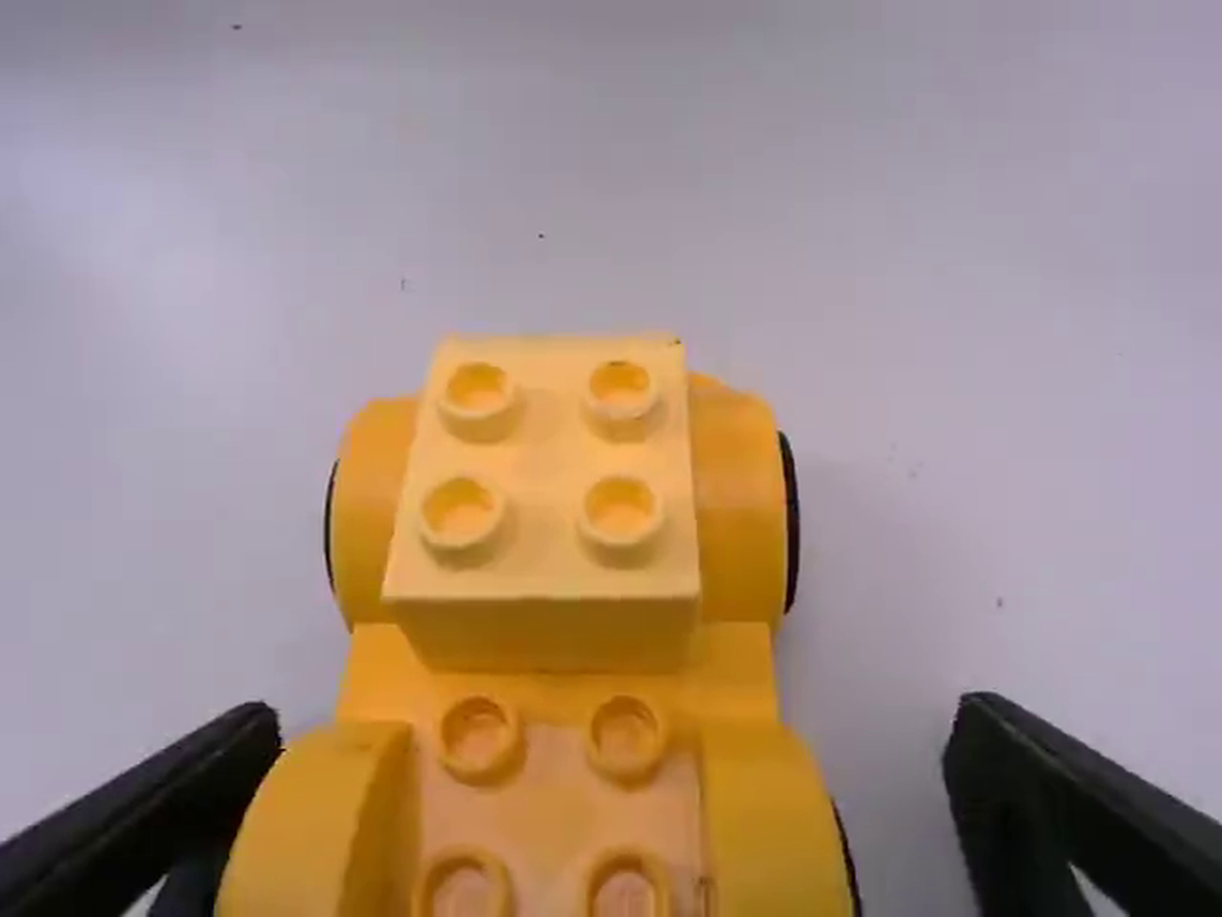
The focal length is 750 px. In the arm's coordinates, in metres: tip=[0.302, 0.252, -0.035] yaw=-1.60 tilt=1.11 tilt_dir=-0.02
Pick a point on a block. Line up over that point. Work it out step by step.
Block: pixel (545, 545)
Where the gripper would land: (618, 742)
Error right in the image ≈ -0.006 m
Error up in the image ≈ 0.009 m
Image right, in the arm's axes = (cos(yaw), sin(yaw)) = (cos(-1.60), sin(-1.60)) = (-0.029, -1.000)
Image up, in the arm's axes = (-sin(yaw), cos(yaw)) = (1.000, -0.029)
Move = error right × image right + error up × image up = -0.006 × (-0.029, -1.000) + 0.009 × (1.000, -0.029) = (0.009, 0.006) m
New position = tip + move = (0.302, 0.252) + (0.009, 0.006) = (0.311, 0.258) m
Distance to move = √(0.009² + 0.006²) = 0.011 m
Lined up before moving (within 0.02 m)? 0.011 < 0.02, so yes
